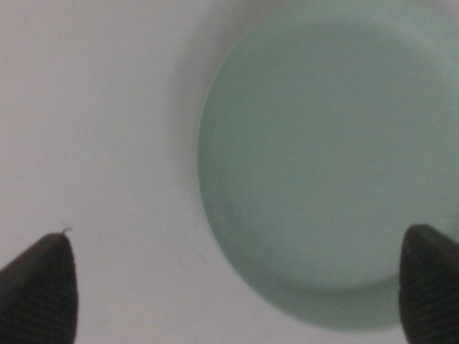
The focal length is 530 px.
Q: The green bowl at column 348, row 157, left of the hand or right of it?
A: right
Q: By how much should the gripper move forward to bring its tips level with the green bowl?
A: 187 millimetres
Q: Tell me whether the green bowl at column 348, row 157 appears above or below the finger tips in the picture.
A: above
